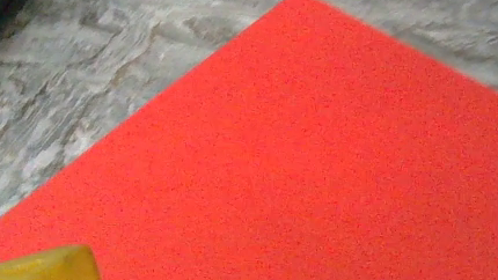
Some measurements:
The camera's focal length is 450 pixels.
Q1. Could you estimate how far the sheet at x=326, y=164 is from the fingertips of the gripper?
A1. around 10.3 centimetres

